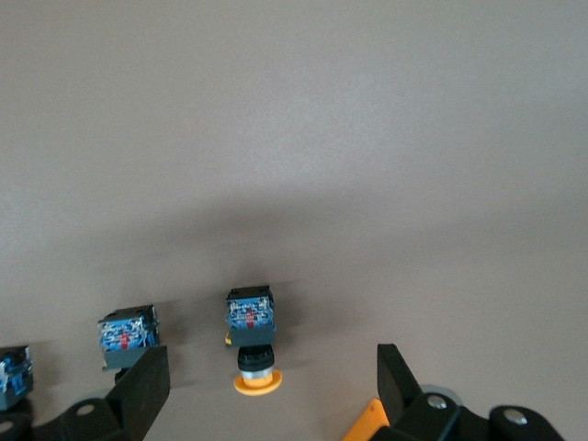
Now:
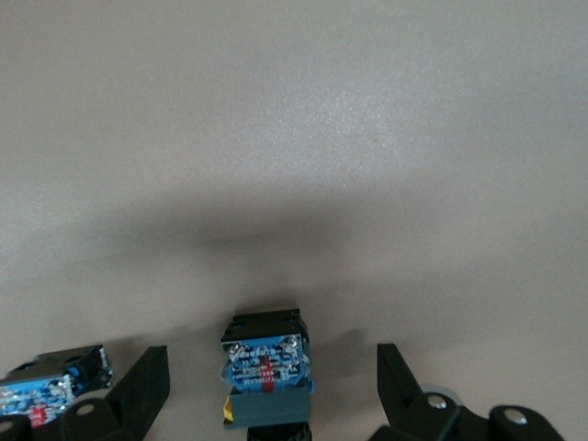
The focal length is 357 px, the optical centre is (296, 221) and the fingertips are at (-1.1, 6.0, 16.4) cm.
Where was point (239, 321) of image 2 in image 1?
[235, 291]
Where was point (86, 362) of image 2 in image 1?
[147, 312]
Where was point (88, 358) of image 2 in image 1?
[148, 311]
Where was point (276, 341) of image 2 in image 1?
[255, 300]
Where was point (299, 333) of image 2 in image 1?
[267, 296]
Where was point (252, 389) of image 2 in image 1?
[242, 326]
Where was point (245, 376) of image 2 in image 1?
[238, 318]
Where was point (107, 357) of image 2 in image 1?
[155, 312]
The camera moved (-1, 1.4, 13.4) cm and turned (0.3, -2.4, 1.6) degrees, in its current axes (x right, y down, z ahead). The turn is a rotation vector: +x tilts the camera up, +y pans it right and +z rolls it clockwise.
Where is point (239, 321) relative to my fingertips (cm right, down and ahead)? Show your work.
In image 1: (235, 291)
Lens distortion: small
With the camera's turn undone = (235, 291) rotated by (-0.3, 2.4, -1.6) degrees = (252, 294)
Parallax in y = 294 − 321 = -27 px
Pixels from centre = 294 − 221 = 73 px
Depth = (focal length × move down − pixels from centre × move ahead) / parallax = (357 × 1.4 − 73 × 13.4) / (-27) = (499.8 − 978.2) / (-27) = -478.4 / (-27) = 17.7 cm
Right of the camera = (x − centre x) × depth / focal length = (239 − 296) × 17.7 / 357 = -2.8 cm
Down from the camera = (y − centre y) × depth / focal length = (321 − 221) × 17.7 / 357 = 5.0 cm
Offset = (right, down, depth) − fingertips = (-2.8, 5.0, 17.7) − (-1.1, 6.0, 16.4) = (-1.7, -1.0, 1.3) cm
Is that point where the fingertips would close? maybe
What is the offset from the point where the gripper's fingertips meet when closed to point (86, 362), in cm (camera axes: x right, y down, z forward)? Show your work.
In image 1: (147, 312)
Lens distortion: small
With the camera's turn undone = (147, 312) rotated by (-0.3, 2.4, -1.6) degrees = (167, 316)
Parallax in x = 167 − 86 = 81 px
Pixels from centre = 167 − 296 = -129 px
Depth = (focal length × move right − pixels from centre × move ahead) / parallax = (357 × (-1) − (-129) × 13.4) / 81 = (-357 − (-1728.6)) / 81 = 1371.6 / 81 = 16.9 cm
Right of the camera = (x − centre x) × depth / focal length = (86 − 296) × 16.9 / 357 = -9.9 cm
Down from the camera = (y − centre y) × depth / focal length = (362 − 221) × 16.9 / 357 = 6.7 cm
Offset = (right, down, depth) − fingertips = (-9.9, 6.7, 16.9) − (-1.1, 6.0, 16.4) = (-8.8, 0.7, 0.5) cm
Is that point where the fingertips would close? no
